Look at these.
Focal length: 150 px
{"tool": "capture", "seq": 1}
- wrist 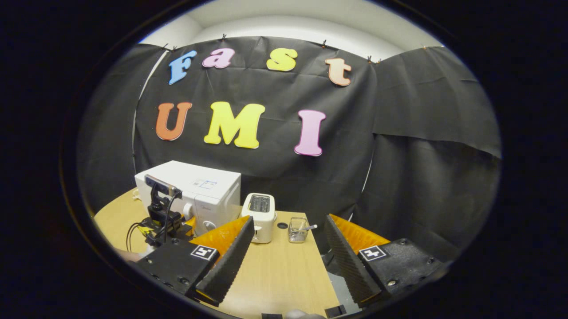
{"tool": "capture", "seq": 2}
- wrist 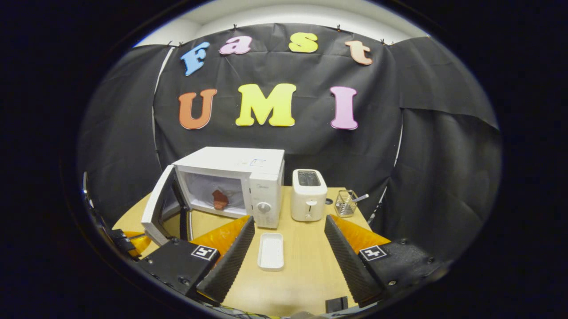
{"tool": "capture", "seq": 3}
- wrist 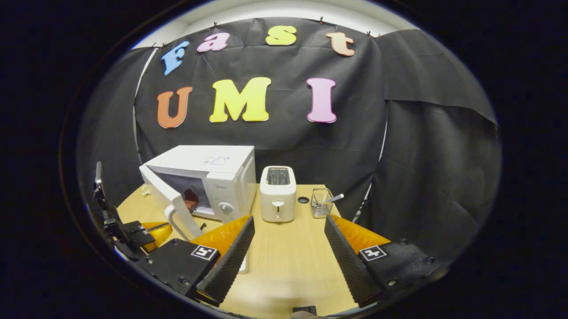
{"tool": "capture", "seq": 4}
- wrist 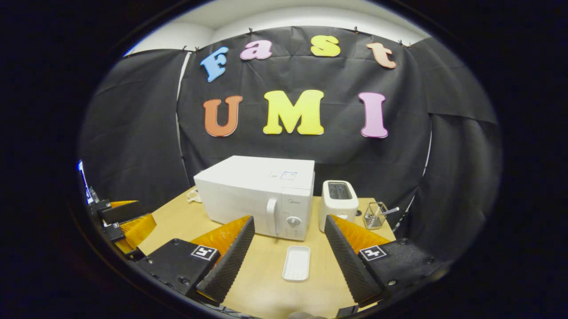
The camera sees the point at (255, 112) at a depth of 834 millimetres.
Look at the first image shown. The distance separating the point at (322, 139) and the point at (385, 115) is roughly 479 millimetres.
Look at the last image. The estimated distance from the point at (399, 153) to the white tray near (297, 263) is 853 millimetres.
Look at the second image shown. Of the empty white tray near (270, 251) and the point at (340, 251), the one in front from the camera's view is the point at (340, 251).
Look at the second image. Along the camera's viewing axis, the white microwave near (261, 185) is 391 millimetres out.
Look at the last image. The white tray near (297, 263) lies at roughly 328 millimetres from the camera.
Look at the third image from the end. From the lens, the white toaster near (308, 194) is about 479 millimetres away.
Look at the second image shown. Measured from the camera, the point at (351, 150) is 825 millimetres away.
